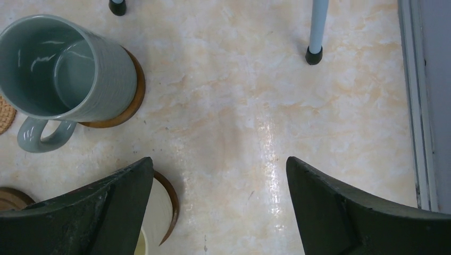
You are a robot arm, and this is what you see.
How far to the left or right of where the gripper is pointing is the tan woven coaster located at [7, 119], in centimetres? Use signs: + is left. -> +27.2
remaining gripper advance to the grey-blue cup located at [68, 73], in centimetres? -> 14.8
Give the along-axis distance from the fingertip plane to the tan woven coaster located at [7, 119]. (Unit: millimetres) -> 115
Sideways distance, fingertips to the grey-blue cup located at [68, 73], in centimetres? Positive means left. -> +18.5
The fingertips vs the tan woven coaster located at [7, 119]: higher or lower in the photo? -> lower
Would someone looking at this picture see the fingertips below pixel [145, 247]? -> no
